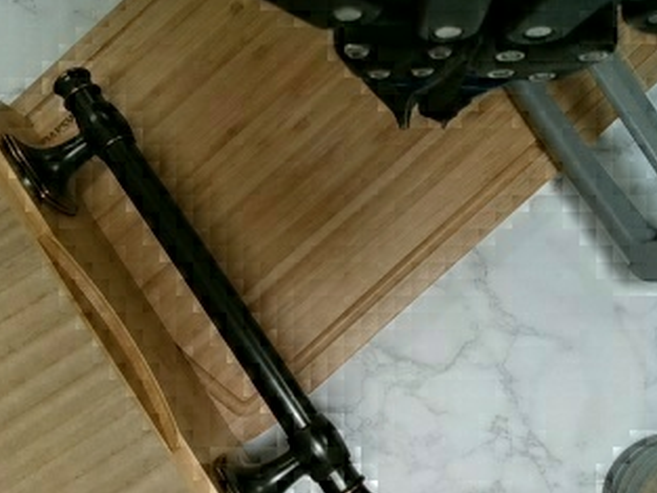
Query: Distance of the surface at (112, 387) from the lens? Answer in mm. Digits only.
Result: 427
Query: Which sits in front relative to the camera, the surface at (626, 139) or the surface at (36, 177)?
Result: surface at (36, 177)
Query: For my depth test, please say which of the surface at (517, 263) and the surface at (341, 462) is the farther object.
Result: surface at (517, 263)
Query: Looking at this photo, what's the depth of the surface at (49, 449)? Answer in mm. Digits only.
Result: 426
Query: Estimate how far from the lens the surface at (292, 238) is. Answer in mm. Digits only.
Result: 440
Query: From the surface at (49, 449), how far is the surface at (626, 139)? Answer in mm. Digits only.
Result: 438
